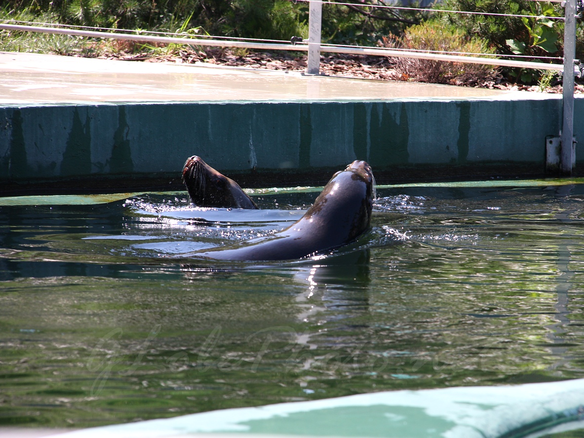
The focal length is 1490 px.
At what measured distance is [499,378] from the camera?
468cm

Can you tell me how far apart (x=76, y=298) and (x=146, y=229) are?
11.7 feet

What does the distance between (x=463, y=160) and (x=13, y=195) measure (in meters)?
4.93

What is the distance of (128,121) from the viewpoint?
499 inches

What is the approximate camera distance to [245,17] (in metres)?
28.9

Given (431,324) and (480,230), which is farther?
(480,230)

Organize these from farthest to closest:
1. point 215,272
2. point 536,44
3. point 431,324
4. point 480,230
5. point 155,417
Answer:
point 536,44 → point 480,230 → point 215,272 → point 431,324 → point 155,417

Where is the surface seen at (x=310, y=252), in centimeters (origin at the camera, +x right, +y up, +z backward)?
(10, -19, -832)

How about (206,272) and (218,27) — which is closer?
(206,272)

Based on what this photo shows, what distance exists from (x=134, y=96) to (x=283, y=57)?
13.7 m

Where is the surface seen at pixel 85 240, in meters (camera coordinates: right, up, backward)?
(-1.27, -0.13, -9.12)

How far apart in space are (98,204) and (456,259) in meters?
3.73

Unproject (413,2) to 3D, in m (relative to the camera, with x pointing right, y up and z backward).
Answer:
(2.74, 4.89, -33.56)

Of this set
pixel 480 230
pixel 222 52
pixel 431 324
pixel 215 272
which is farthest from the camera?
pixel 222 52

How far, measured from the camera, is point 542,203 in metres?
12.3

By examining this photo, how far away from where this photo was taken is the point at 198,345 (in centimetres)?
518

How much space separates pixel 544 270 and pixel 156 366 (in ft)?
11.9

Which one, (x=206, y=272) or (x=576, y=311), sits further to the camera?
(x=206, y=272)

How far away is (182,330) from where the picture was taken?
5.54 metres

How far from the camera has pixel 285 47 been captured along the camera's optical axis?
1911 centimetres

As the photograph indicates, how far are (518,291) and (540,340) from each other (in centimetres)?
151

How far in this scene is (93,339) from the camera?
17.2ft

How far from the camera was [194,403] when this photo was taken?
414 cm
